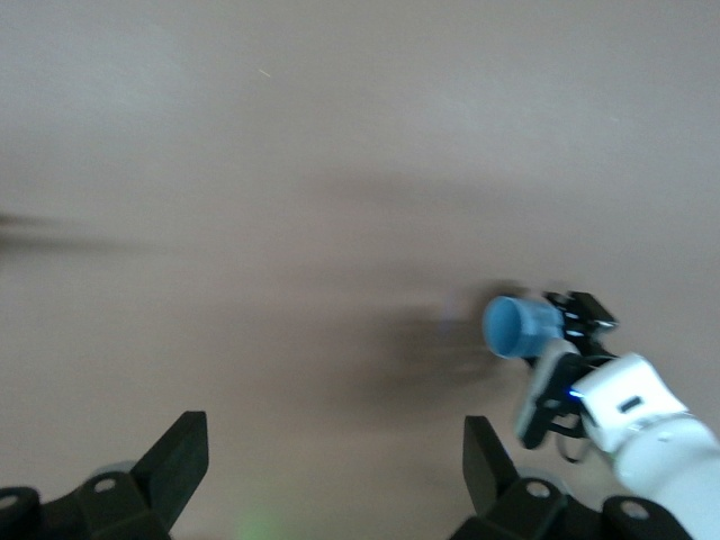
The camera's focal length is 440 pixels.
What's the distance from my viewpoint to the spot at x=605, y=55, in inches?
20.4

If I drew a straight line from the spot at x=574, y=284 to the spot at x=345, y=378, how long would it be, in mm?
346

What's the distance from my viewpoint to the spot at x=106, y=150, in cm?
42.9

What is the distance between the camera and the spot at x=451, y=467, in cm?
66.5

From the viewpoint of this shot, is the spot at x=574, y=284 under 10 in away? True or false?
false

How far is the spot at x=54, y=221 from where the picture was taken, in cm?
43.9

